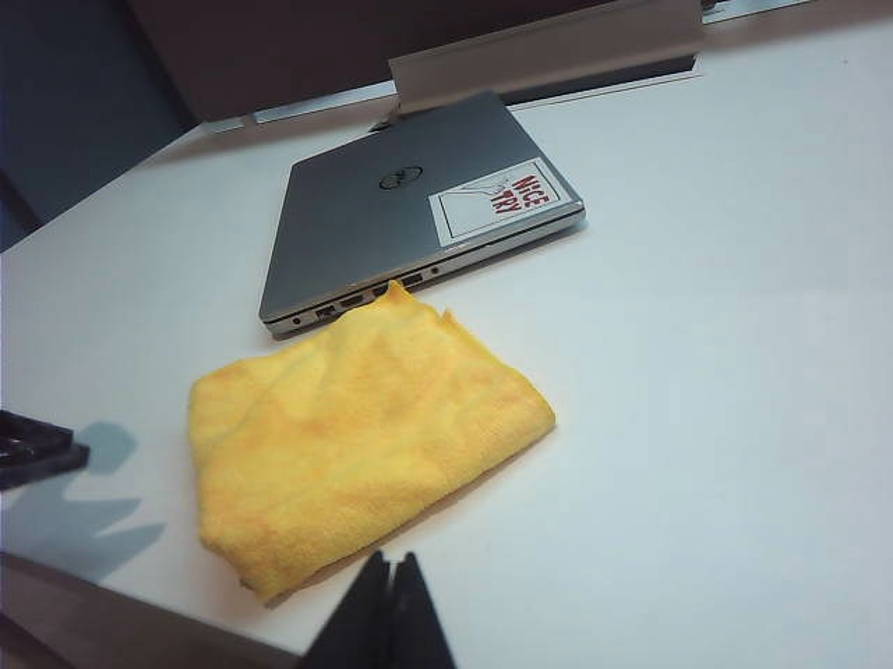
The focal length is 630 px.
Please estimate the fingertips' distance from the white sticker. [cm] Answer: About 38.3 cm
nearest to the jaws — the fluffy yellow-orange microfibre rag or the thin silver-grey laptop? Answer: The fluffy yellow-orange microfibre rag
